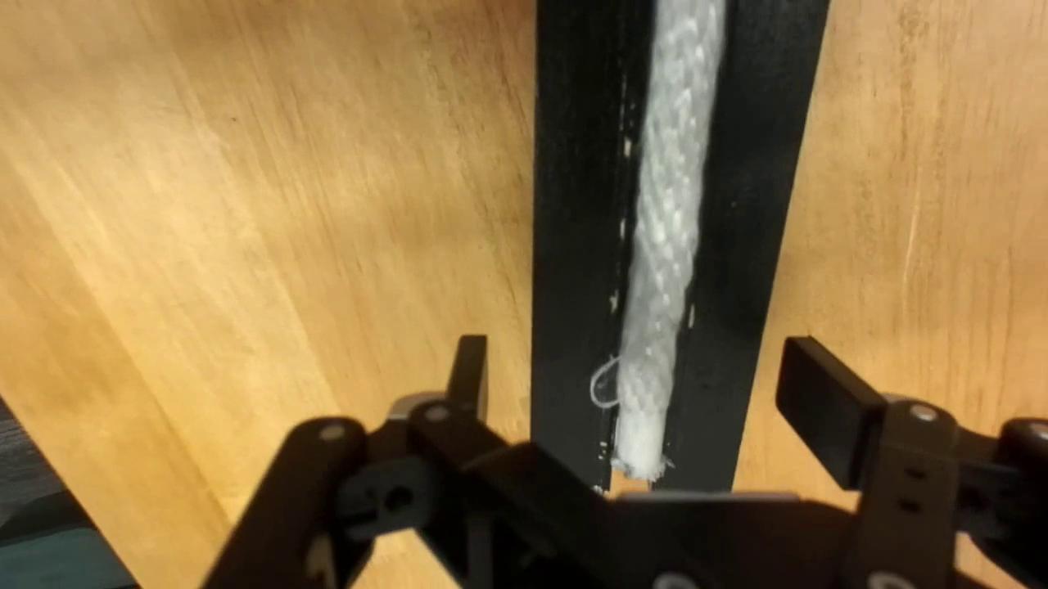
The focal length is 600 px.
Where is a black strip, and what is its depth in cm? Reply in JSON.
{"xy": [776, 27], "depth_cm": 13.8}
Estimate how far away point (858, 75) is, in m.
0.20
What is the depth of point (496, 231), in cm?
22.2
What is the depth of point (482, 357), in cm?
14.5
